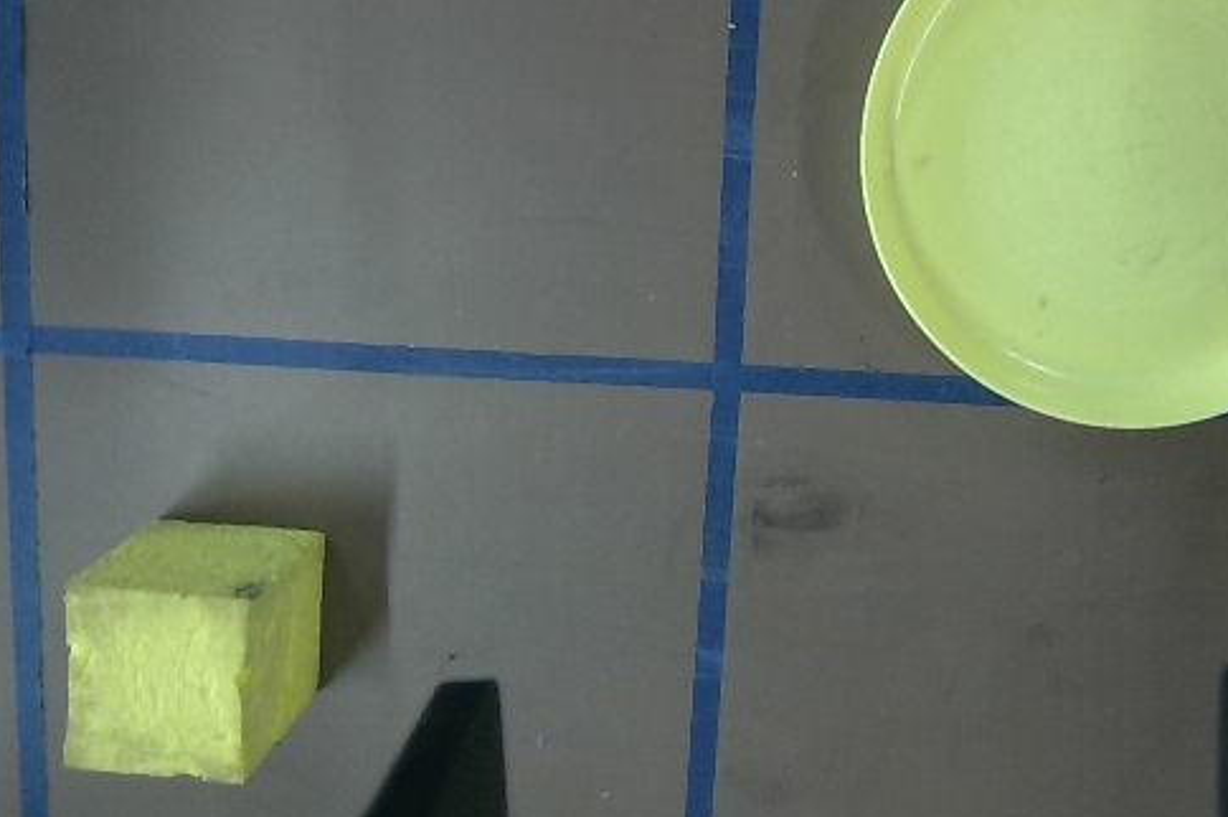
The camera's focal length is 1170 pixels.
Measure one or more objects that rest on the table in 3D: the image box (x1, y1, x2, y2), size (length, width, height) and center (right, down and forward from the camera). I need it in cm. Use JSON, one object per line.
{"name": "yellow cube", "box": [63, 520, 325, 784], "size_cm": [6.4, 6.1, 6.0], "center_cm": [-13.2, 7.4, 42.4]}

